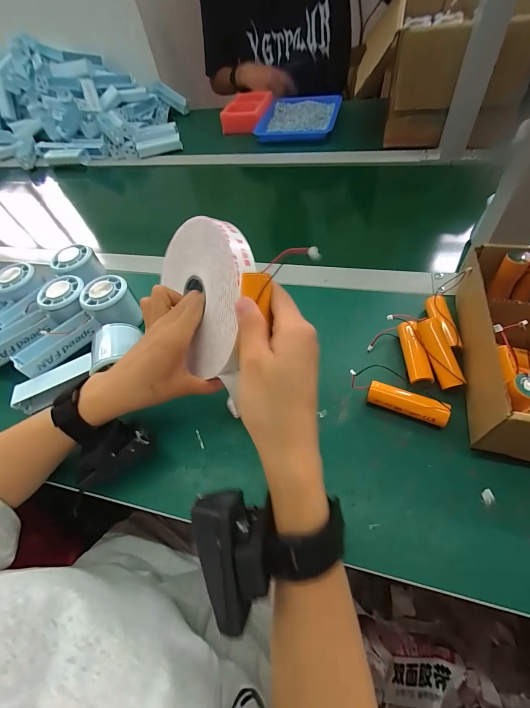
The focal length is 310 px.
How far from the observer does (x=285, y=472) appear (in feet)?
0.60

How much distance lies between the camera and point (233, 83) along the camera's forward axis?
0.90 metres

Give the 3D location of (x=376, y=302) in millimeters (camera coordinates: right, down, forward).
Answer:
(140, -64, 386)

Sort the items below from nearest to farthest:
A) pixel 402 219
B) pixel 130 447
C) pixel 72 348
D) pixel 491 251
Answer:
pixel 130 447 < pixel 491 251 < pixel 72 348 < pixel 402 219

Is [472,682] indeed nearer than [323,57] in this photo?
Yes

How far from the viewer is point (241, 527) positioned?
0.19 metres

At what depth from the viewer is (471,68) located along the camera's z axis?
47.3 centimetres

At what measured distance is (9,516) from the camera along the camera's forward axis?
0.950 ft

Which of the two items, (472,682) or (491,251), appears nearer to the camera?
(491,251)

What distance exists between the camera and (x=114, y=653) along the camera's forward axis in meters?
0.18

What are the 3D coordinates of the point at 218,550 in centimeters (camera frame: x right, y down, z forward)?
(-2.6, 11.0, 17.8)

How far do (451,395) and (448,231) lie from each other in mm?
585

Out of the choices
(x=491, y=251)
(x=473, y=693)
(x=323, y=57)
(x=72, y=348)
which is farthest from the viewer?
(x=323, y=57)

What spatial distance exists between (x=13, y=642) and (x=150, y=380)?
0.16 metres

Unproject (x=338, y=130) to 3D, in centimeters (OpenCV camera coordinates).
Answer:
(15.6, -46.8, 64.1)

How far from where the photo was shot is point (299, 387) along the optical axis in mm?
180

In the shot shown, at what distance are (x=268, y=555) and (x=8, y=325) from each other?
1.375ft

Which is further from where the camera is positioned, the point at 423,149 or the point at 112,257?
the point at 423,149

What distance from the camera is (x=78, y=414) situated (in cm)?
26.6

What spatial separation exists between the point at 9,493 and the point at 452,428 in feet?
1.38

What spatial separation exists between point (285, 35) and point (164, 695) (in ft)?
3.87

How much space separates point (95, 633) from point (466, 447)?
305mm

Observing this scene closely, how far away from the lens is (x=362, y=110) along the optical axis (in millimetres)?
729
